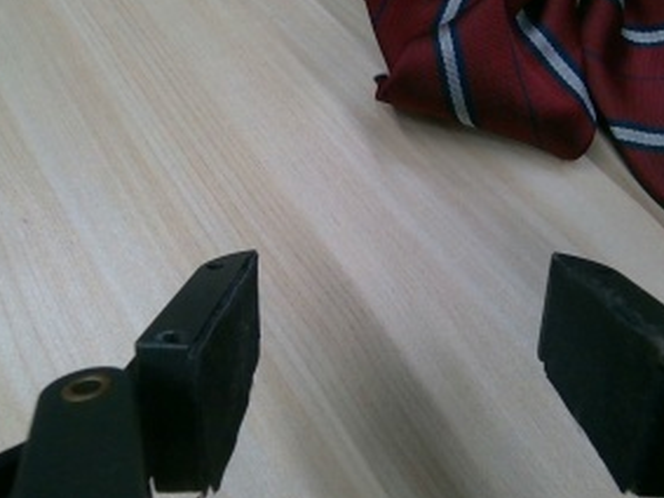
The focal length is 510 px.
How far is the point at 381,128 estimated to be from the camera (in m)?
0.165

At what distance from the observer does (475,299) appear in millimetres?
144

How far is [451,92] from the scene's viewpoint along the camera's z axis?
0.468 ft

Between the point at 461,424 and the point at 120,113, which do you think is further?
the point at 120,113

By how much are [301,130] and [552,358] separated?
106mm

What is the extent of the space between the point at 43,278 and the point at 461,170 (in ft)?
0.426

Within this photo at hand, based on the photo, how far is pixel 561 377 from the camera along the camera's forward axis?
9.1 cm

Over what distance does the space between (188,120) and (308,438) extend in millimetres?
106

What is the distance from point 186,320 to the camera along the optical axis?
0.240ft

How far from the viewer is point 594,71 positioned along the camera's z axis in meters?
0.148

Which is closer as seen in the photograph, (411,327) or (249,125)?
(411,327)

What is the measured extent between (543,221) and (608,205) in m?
0.022

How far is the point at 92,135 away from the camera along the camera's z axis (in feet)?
0.555

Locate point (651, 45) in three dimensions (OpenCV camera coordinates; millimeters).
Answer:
(100, -64, 155)

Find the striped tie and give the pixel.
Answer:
(580,62)

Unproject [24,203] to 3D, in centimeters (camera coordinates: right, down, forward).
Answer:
(-9.6, -1.4, 16.2)

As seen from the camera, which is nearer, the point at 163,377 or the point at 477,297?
the point at 163,377

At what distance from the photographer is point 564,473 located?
0.419 ft
